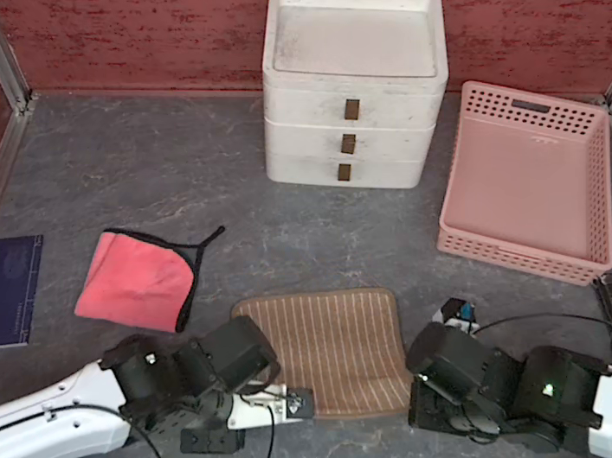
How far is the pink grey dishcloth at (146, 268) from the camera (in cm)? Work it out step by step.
Edges: (96, 249), (195, 286)
Physical span ≈ 16.9 cm
Span in the image = √((195 - 96)² + (286 - 249)²) = 106 px
Focal length ≈ 630 px
Depth = focal length · physical span / span in the image = 630 · 16.9 / 106 = 100.4 cm
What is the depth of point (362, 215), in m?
1.06
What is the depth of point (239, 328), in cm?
60.9
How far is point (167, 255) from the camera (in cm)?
98.4
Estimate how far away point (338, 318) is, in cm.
93.5
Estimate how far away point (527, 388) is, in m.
0.55
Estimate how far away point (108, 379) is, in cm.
53.6
